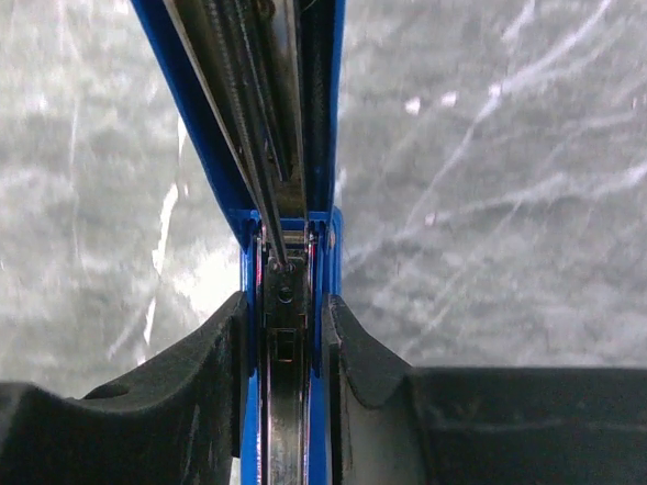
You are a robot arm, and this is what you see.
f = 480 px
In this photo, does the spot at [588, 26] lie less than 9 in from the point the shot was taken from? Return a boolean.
true
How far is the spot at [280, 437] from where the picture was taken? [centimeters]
14.1 cm
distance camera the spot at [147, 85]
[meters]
0.149 m
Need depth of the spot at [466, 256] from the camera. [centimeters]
15.7 cm
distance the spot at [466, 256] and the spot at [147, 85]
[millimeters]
116 mm
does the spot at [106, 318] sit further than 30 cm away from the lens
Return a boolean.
false
